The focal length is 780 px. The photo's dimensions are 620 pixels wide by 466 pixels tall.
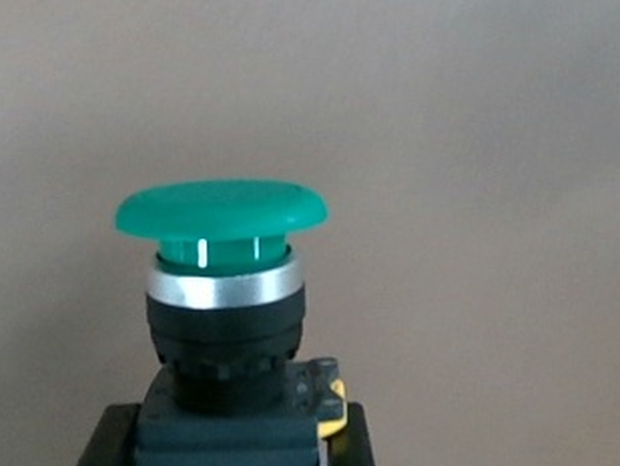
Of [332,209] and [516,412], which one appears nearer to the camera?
[332,209]

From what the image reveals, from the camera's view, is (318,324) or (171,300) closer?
(171,300)

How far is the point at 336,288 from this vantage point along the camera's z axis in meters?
0.315

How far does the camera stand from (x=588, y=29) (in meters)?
0.295

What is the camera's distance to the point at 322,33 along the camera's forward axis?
0.951ft

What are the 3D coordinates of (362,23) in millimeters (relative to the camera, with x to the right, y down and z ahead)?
(20, -80, 290)

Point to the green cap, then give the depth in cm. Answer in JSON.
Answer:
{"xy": [221, 207], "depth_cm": 13.8}

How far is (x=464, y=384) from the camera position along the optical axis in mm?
328

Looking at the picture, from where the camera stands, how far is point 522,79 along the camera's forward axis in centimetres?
29.8

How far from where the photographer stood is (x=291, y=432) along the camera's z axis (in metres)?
0.139

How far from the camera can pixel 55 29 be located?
284 mm

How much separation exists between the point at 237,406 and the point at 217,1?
186mm

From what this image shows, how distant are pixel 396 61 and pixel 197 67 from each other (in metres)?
0.076

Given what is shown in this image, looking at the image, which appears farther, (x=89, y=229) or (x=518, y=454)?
(x=518, y=454)

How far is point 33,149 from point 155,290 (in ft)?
0.586

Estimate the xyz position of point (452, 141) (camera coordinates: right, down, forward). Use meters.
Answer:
(0.055, -0.036, 0.303)

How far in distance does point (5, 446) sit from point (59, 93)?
0.485 ft

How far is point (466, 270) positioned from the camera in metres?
0.316
